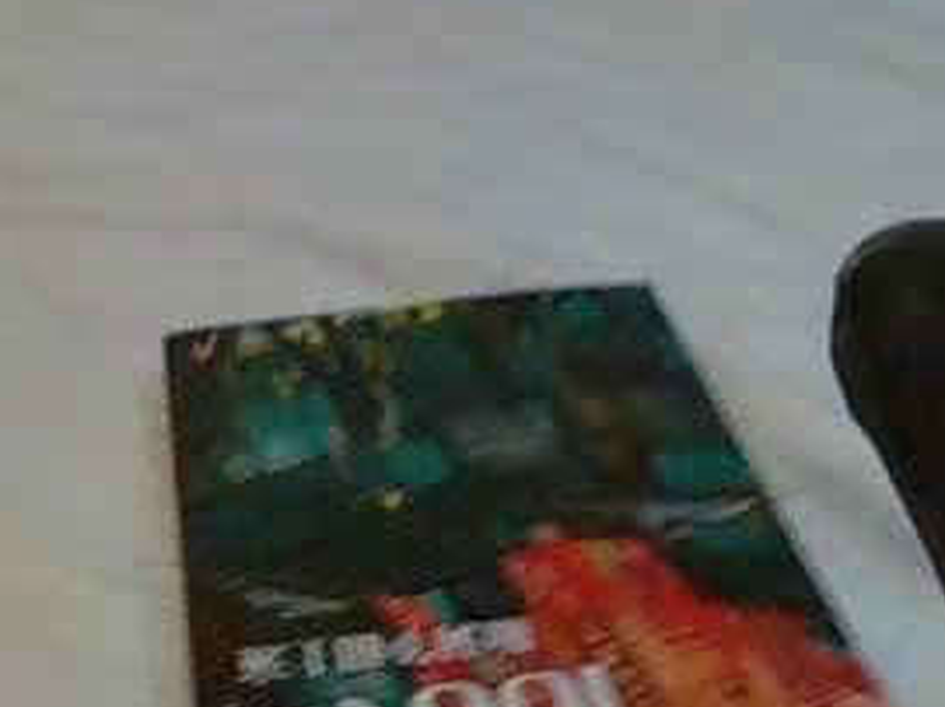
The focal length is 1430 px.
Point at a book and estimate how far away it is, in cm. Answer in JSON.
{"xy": [526, 656], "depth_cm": 30.3}
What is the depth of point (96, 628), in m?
0.314
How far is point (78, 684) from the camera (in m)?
0.301
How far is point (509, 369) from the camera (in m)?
0.385
